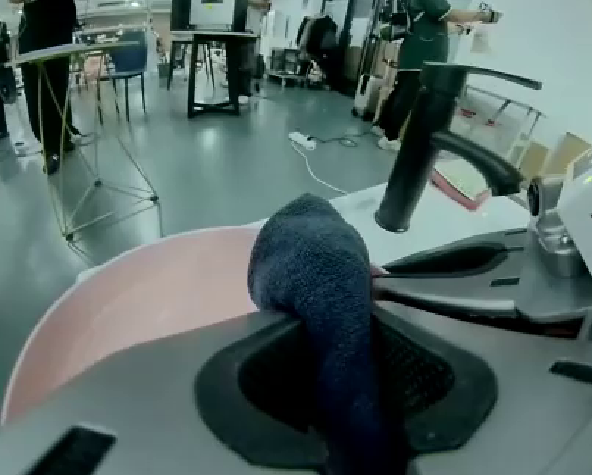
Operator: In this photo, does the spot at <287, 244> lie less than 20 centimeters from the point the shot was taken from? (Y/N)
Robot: Y
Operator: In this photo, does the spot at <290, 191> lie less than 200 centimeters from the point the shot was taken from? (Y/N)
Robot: Y
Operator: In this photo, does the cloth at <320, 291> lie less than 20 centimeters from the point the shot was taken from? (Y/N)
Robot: Y
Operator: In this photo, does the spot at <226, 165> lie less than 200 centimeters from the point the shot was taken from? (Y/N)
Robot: Y
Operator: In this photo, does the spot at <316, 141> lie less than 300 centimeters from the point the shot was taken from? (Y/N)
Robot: Y
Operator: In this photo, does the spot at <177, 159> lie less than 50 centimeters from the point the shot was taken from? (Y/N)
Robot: N
